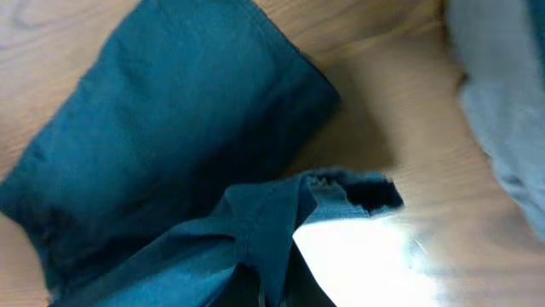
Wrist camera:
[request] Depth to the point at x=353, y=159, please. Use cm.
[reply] 28.3 cm
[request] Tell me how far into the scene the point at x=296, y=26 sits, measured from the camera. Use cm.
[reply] 29.3 cm
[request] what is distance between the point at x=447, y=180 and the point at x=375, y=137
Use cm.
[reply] 7.6 cm
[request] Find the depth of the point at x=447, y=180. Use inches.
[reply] 10.2 in
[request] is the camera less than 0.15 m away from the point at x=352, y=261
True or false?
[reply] false
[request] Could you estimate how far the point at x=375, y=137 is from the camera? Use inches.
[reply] 10.9 in
